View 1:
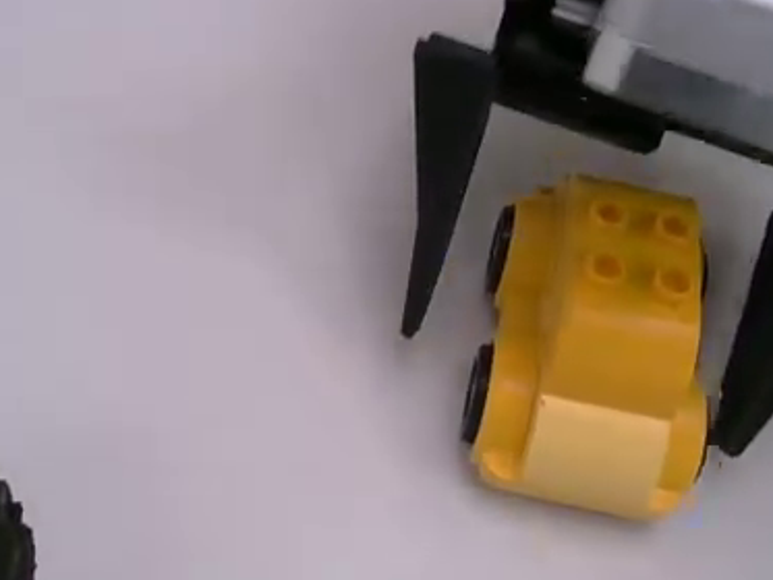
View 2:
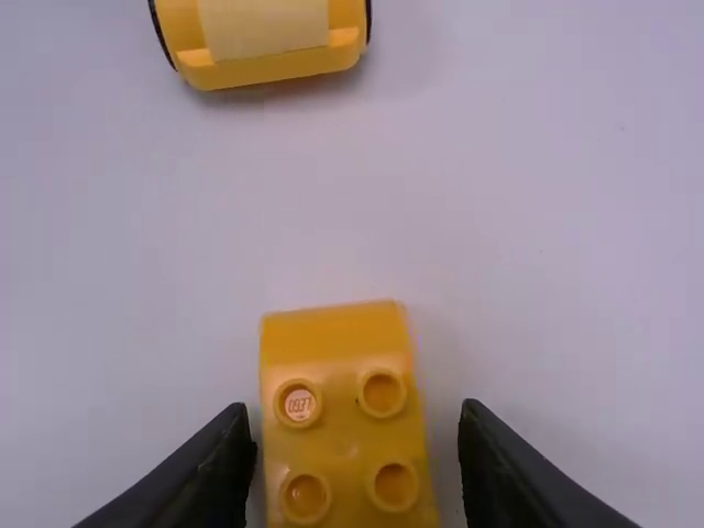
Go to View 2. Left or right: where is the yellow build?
left
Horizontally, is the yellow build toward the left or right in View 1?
right
